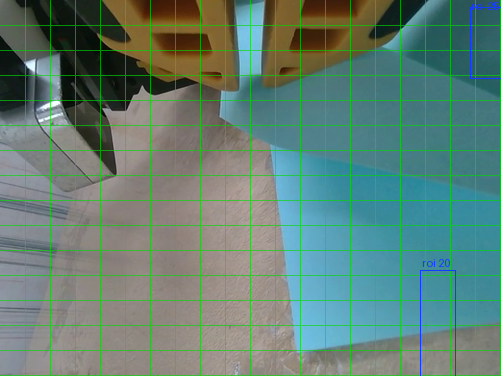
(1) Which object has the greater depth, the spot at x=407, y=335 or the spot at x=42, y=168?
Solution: spot at x=42, y=168
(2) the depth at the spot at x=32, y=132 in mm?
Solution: 108
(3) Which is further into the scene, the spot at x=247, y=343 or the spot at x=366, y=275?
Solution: spot at x=247, y=343
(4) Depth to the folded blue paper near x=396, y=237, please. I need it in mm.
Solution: 72
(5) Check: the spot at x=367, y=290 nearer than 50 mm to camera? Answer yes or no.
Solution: No.
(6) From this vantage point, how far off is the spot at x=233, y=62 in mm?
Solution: 75
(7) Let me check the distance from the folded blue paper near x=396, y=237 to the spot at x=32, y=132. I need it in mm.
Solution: 119
